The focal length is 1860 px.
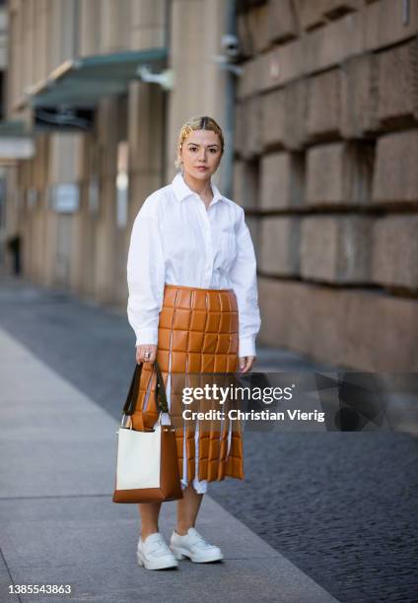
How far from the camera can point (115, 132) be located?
108 ft

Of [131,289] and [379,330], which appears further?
[379,330]

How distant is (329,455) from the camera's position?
36.3 ft

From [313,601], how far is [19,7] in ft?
157

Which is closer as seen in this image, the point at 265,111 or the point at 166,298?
the point at 166,298

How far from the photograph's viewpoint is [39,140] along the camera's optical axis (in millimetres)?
47673

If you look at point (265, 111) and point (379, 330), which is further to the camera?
point (265, 111)

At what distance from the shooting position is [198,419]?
7.14 m

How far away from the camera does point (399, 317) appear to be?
48.9 feet

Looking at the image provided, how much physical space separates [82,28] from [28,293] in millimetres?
6399

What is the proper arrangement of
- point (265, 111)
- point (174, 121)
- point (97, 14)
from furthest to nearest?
point (97, 14) > point (174, 121) > point (265, 111)

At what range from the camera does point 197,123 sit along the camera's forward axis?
7.22 metres

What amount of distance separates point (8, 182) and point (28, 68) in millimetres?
14050

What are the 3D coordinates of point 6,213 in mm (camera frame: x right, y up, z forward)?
(-7256, 3160, 66474)

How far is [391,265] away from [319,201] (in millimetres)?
2571

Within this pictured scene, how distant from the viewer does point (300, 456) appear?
11037 mm

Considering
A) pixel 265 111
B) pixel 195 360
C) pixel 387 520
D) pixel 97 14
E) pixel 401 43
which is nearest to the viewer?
pixel 195 360

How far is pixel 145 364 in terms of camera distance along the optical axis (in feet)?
23.3

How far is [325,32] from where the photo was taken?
57.5 ft

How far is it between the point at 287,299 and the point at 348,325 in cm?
275

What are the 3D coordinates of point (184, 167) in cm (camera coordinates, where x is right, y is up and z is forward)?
(-10, 53, 731)

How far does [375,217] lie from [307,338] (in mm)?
2226

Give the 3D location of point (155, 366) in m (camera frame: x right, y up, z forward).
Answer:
(-0.21, -0.25, 7.09)
